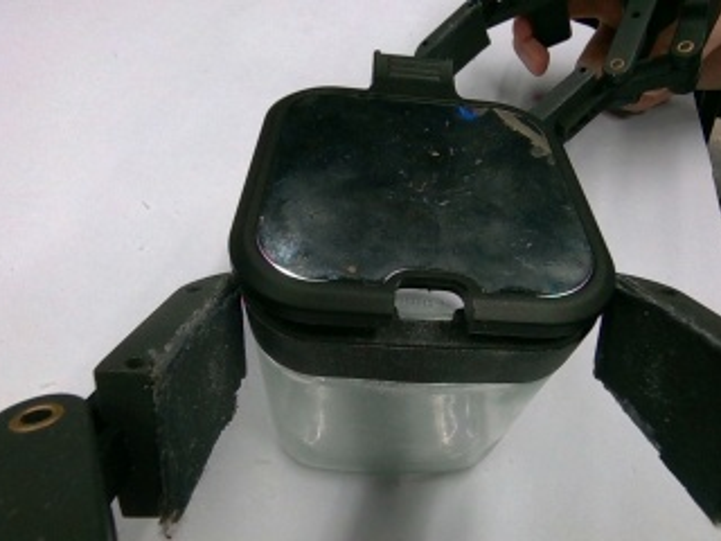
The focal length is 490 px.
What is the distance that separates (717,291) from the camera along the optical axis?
0.676ft

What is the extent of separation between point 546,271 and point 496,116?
0.127 ft

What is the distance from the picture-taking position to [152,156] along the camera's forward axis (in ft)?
0.787

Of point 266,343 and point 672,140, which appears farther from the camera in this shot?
point 672,140

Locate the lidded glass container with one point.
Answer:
(413, 339)

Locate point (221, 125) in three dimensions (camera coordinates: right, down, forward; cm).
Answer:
(-7.2, -7.6, 25.8)

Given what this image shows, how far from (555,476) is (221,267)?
5.70 inches

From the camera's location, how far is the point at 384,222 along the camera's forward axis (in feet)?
0.274

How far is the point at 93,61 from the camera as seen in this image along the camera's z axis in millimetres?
287

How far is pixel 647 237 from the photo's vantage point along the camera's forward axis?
224 millimetres

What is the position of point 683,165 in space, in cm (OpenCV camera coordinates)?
(17.6, -5.7, 25.8)

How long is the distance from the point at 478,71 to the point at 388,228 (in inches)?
10.27

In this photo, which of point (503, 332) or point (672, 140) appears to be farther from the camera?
point (672, 140)

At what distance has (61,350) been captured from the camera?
0.175 meters

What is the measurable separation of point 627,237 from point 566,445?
11.1 centimetres

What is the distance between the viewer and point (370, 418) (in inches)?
4.64

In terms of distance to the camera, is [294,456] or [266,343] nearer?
[266,343]

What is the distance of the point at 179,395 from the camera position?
72 mm
